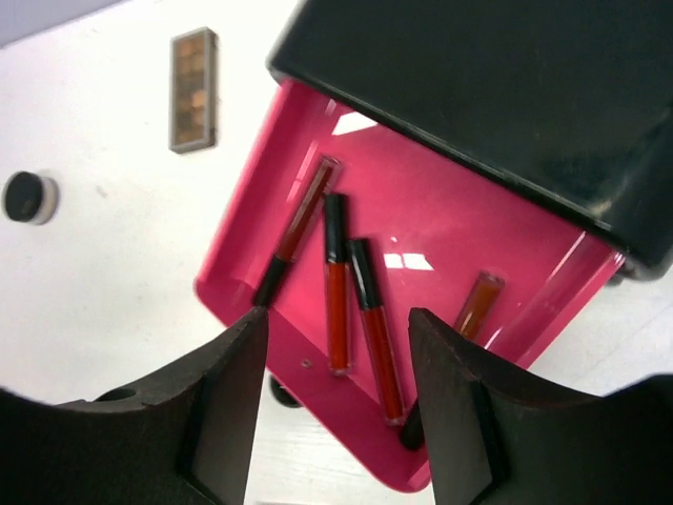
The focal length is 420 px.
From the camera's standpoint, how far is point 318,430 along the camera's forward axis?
351mm

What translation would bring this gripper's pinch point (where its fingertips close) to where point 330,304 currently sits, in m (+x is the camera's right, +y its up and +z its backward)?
(-0.004, -0.005, -0.086)

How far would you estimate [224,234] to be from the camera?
24.4 cm

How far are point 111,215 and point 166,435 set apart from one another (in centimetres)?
47.3

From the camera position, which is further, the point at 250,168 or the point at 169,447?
the point at 250,168

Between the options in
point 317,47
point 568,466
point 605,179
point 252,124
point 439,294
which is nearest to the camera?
point 568,466

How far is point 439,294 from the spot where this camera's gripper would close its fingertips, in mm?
81

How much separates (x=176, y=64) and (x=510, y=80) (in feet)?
1.344

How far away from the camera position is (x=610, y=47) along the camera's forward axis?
137mm

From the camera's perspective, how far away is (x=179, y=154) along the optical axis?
44.1cm

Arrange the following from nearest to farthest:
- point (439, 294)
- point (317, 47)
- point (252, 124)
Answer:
point (317, 47) < point (439, 294) < point (252, 124)

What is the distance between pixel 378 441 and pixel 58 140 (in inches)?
21.29

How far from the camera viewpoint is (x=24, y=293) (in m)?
0.510

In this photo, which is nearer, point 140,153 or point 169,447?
point 169,447

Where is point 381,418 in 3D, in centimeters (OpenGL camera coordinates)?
(2.1, -8.8, -22.4)

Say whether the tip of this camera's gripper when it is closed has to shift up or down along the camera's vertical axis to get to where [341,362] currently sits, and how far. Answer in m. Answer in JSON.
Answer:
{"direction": "down", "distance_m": 0.037}

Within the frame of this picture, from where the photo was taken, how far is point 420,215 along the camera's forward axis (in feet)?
0.695

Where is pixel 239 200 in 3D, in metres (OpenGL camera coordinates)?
(-0.058, 0.031, -0.234)

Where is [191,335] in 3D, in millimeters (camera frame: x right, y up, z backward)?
(-149, -79, -409)

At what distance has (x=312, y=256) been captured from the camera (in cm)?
24.5

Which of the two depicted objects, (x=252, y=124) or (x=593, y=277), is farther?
(x=252, y=124)

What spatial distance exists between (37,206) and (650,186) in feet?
1.909

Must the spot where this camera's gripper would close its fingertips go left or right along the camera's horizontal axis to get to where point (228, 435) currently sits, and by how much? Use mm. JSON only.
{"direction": "left", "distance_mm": 25}

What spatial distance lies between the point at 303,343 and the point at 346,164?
0.107m

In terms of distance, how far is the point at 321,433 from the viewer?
34.9 centimetres

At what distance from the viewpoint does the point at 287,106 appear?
8.35 inches

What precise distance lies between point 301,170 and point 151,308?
281 millimetres
